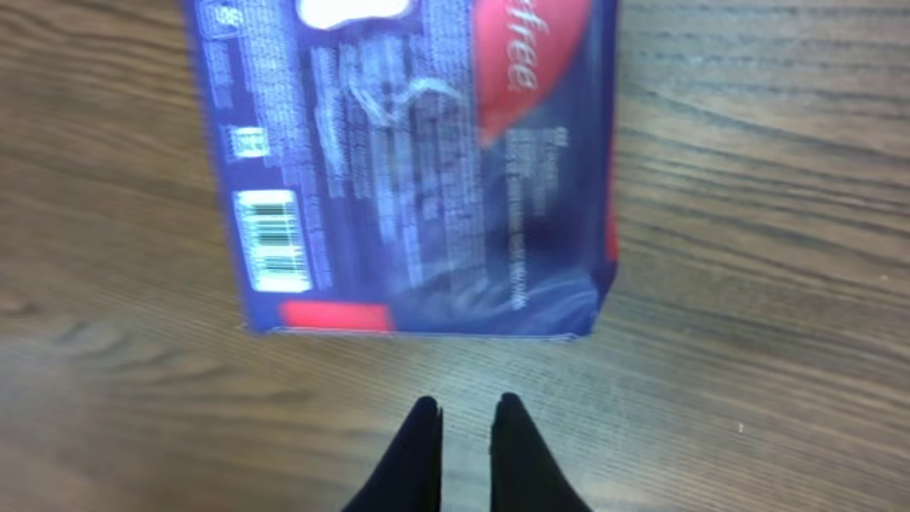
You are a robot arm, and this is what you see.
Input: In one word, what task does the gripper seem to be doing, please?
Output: Grasping
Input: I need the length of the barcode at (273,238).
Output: 3.2 centimeters
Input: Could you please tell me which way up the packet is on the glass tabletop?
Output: The surface under the packet has a wood grain and isn't glass.
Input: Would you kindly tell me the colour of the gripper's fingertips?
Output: Black
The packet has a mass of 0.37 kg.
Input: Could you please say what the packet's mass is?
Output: 0.37 kg
